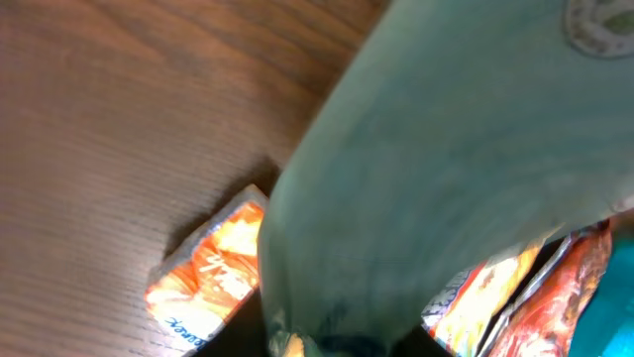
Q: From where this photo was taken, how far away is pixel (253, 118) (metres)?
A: ~0.159m.
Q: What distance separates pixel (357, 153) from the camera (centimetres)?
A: ~16.7cm.
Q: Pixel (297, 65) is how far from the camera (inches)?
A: ~6.2in.
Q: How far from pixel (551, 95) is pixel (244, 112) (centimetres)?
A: ~17.3cm.
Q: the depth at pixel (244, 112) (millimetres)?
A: ~158mm.
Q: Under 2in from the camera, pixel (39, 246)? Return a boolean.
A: False
